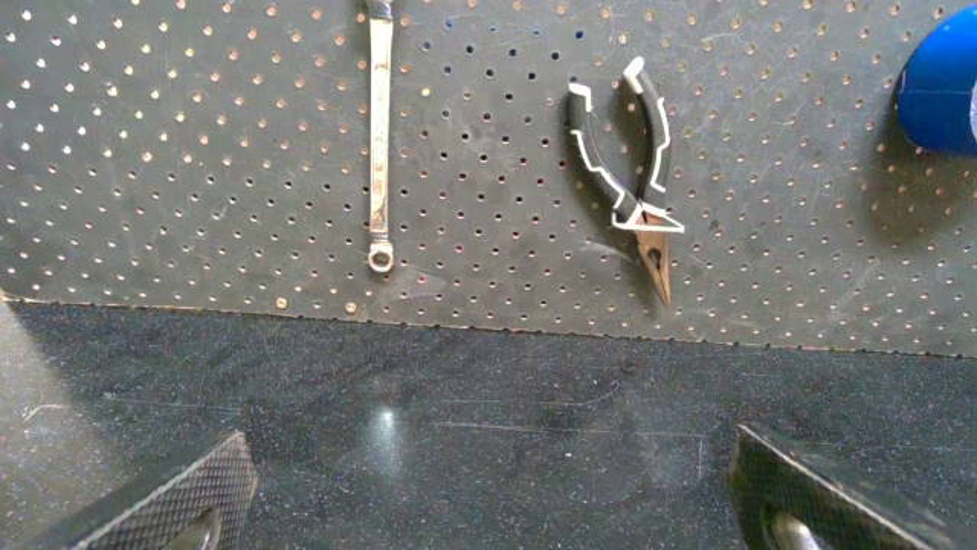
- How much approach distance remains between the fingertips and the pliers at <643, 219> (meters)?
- 0.245 m.
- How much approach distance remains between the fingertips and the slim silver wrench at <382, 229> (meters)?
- 0.246 m.
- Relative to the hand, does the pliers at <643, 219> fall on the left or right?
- Right.
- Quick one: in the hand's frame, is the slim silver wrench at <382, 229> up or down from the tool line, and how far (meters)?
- Down by 0.051 m.
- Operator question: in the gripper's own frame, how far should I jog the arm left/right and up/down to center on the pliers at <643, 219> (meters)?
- Right by 0.094 m, down by 0.038 m.
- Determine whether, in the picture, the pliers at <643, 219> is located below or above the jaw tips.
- Above.
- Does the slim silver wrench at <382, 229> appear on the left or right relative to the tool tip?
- Left.
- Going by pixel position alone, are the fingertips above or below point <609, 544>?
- Above.
